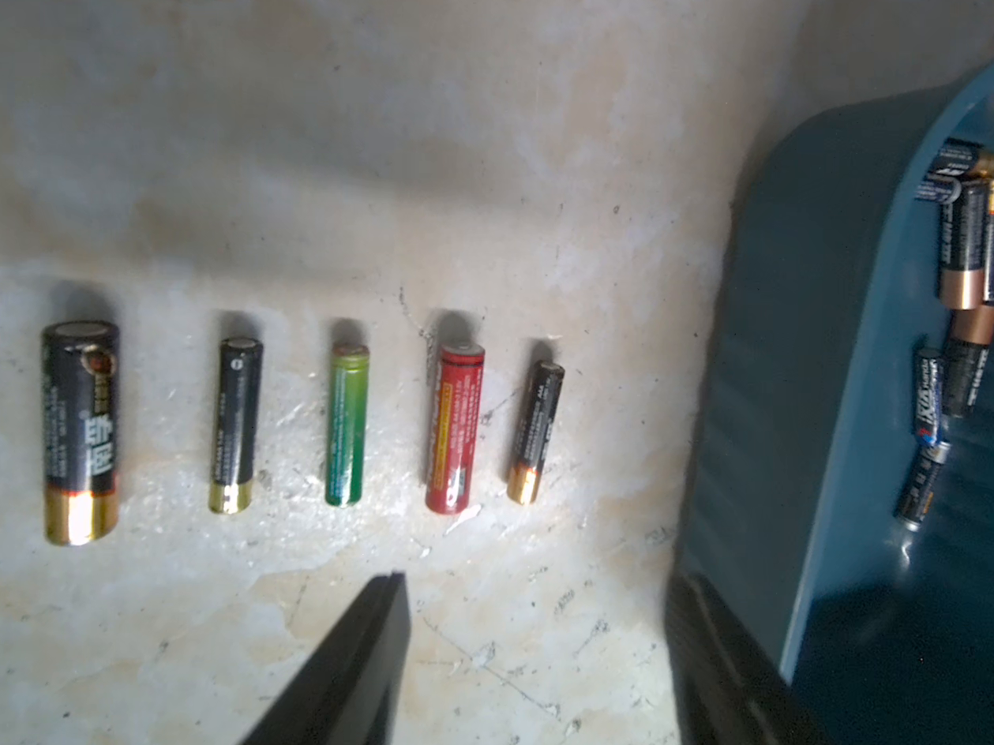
lateral delta fingertips to the slim black battery at (241, 349)
Reply in plain English.
Close to 77 mm left.
If the end effector travels 20 mm straight along where it's pointed, does it stop short of the slim black battery at (241, 349)?
yes
Please report the up or down distance, in the wrist camera image, between the gripper's pointing line and the slim black battery at (241, 349). Reply in plain English.
18 mm up relative to the gripper axis.
